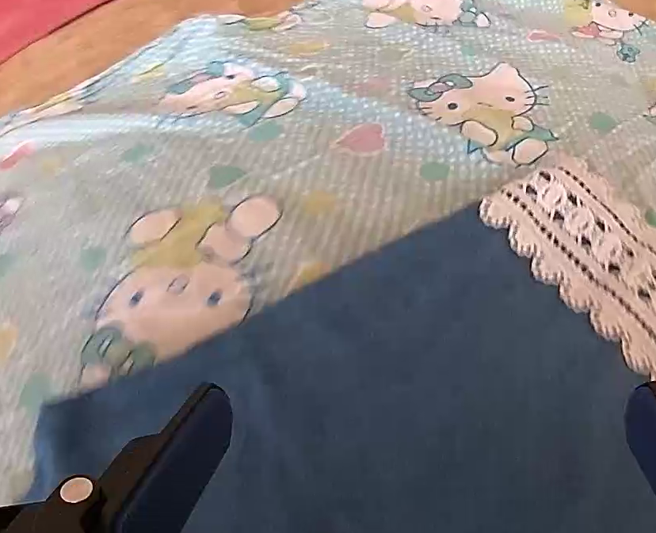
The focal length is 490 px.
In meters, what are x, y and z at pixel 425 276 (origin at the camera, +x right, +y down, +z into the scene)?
(0.042, 0.004, 0.207)

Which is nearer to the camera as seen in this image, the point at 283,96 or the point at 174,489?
the point at 174,489

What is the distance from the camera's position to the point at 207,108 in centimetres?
33.9

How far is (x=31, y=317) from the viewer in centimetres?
24.2

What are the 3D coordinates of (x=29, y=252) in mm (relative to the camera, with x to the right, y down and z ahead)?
(-193, -8, 271)

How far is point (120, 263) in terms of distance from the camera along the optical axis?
25.6cm

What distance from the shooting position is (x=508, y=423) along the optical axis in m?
0.166

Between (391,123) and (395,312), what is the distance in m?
0.151

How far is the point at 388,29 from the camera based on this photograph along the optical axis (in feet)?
1.257

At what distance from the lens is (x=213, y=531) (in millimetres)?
151

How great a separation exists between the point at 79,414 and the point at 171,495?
127 millimetres

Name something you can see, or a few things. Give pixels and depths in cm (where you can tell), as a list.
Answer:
- white lace hem (649, 298)
- light blue cartoon-cat blanket (284, 100): 33.6 cm

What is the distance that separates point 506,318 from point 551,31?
324mm

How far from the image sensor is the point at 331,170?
28.3 cm

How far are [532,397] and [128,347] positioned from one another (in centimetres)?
18.4

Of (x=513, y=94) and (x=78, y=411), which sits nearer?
(x=78, y=411)

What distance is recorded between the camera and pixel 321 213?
262 mm
